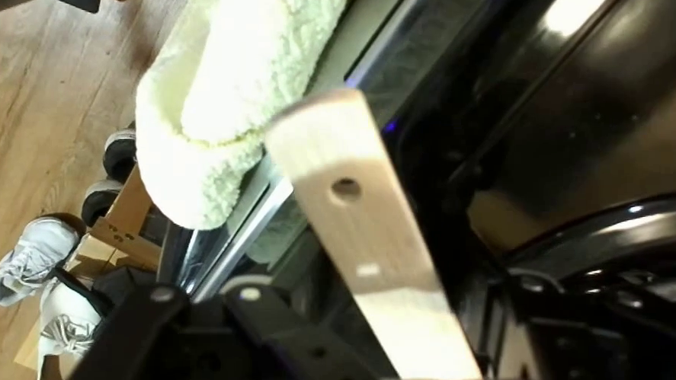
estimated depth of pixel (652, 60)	149 mm
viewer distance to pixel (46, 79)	1016 mm
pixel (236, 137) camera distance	219 mm
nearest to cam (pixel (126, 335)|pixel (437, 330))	pixel (126, 335)
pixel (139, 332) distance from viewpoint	103 mm
